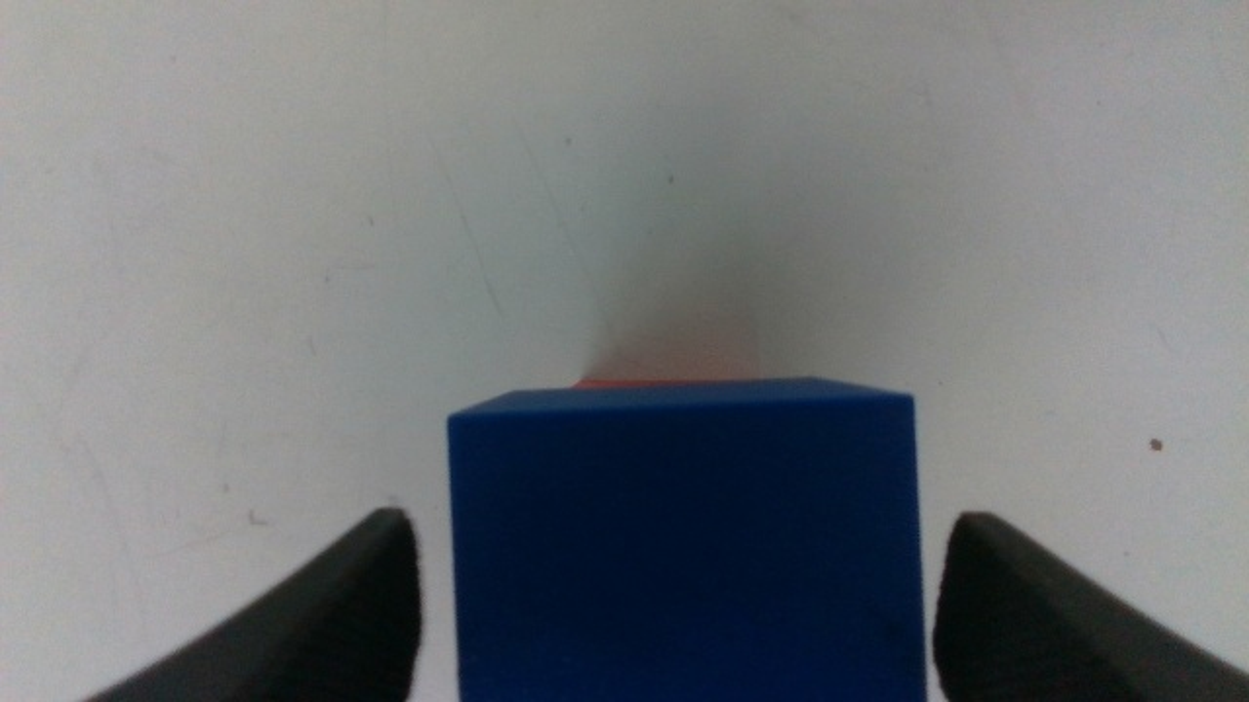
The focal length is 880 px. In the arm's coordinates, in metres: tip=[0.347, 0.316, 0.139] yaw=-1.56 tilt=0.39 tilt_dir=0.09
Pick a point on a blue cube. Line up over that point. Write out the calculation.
Blue cube: pixel (684, 537)
Going straight down, the gripper lands at: (672, 571)
Offset right in the image ≈ 0.002 m
Offset up in the image ≈ 0.005 m
Image right, in the arm's axes = (cos(yaw), sin(yaw)) = (cos(-1.56), sin(-1.56)) = (0.011, -1.000)
Image up, in the arm's axes = (-sin(yaw), cos(yaw)) = (1.000, 0.011)
Move = offset right × image right + offset up × image up = 0.002 × (0.011, -1.000) + 0.005 × (1.000, 0.011) = (0.005, -0.002) m
Target = tip + move = (0.347, 0.316) + (0.005, -0.002) = (0.352, 0.314) m
Distance to move = √(0.005² + (-0.002)²) = 0.005 m
Lined up before moving (within 0.02 m)? 0.005 < 0.02, so yes
